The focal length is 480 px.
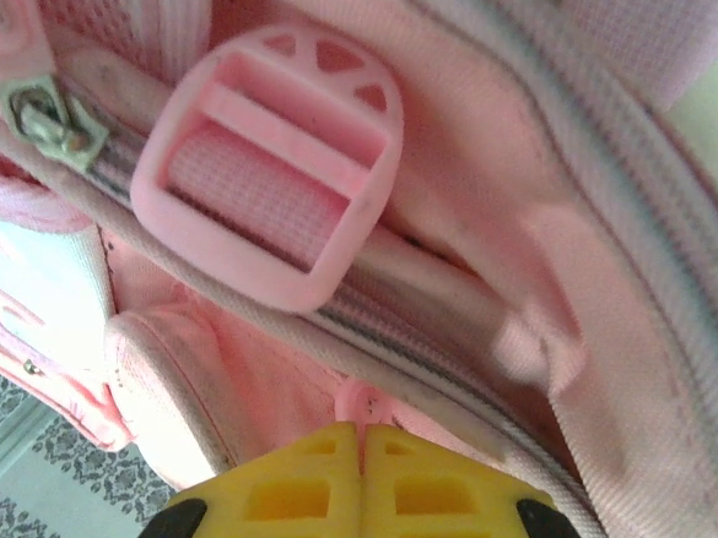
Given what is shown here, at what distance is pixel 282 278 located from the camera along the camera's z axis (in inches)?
2.82

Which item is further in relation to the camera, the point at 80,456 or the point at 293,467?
the point at 80,456

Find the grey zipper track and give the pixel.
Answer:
(416, 322)

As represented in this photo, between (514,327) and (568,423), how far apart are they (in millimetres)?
19

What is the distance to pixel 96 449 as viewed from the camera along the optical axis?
744 millimetres

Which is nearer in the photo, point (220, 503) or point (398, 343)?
point (220, 503)

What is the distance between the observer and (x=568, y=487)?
0.091m

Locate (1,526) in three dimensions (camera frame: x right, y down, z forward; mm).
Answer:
(-505, 364, 673)

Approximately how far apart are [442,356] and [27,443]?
87.2cm

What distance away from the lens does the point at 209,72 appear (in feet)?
0.225

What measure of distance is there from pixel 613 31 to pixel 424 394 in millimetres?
68

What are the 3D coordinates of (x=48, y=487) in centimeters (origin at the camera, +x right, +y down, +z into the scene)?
(-46.1, 32.5, 70.7)

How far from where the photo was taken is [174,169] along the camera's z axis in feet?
0.234

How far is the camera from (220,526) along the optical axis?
0.058 metres

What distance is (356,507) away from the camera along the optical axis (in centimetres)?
6.2

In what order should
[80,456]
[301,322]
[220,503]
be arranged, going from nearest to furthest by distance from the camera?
[220,503] < [301,322] < [80,456]

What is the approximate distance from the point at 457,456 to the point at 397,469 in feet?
0.035

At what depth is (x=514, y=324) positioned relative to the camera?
3.43 inches
